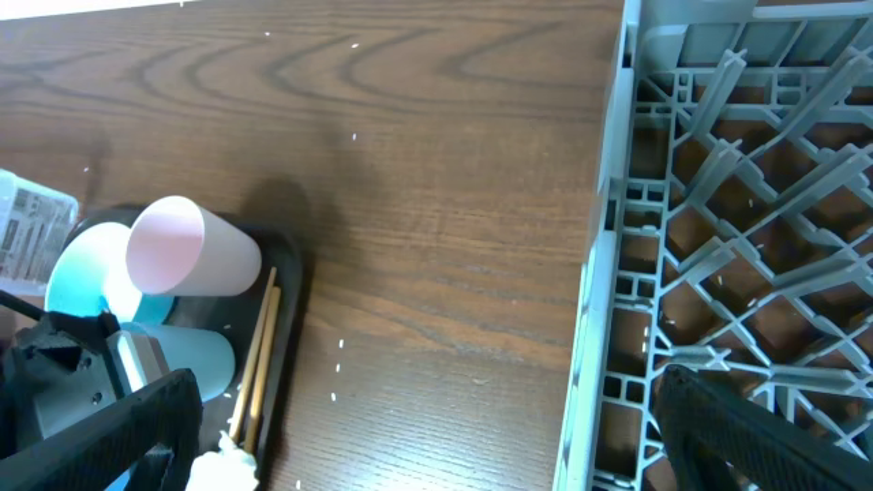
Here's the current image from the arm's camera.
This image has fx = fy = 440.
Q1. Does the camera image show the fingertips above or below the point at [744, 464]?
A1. above

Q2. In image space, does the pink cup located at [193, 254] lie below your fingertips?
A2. no

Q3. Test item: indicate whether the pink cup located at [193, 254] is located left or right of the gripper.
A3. left

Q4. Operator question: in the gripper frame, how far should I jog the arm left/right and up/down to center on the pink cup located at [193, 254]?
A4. left: 7.4 in / down: 3.1 in

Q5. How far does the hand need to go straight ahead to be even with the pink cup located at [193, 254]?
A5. 9.2 in

